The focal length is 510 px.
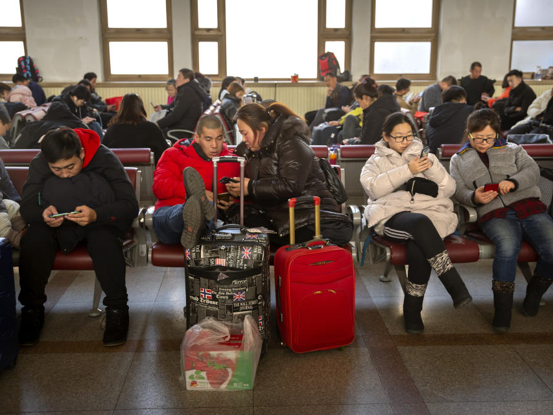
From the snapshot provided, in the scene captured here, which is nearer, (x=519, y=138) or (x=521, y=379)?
(x=521, y=379)

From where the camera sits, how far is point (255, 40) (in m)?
9.83

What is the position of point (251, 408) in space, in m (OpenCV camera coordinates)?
(-0.09, 0.76, 1.95)

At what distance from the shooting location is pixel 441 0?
9508 millimetres

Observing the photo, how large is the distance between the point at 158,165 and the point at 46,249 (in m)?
0.74

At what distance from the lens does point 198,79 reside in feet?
25.0

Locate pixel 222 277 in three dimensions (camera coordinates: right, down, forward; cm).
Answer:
(-23, 30, 217)

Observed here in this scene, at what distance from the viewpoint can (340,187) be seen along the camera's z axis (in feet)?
9.01

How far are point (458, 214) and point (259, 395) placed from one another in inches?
60.1

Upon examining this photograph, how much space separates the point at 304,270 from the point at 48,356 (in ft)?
4.04

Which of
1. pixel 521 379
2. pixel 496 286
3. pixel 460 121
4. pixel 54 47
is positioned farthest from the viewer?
pixel 54 47

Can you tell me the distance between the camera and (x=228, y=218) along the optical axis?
8.93 ft

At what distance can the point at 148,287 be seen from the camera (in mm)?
3173

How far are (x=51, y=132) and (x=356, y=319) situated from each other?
1.80 meters

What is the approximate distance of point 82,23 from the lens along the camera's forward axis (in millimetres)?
9417

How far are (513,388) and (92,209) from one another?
6.66 feet

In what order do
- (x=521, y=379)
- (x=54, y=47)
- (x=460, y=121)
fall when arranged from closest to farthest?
(x=521, y=379)
(x=460, y=121)
(x=54, y=47)

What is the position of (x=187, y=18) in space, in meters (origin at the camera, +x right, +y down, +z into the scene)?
(-1.63, -3.46, 9.46)

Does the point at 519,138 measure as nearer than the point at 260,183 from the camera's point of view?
No

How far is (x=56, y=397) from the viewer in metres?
2.04

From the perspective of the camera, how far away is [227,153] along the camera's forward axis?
2956 mm

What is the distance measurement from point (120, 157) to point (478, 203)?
2269mm
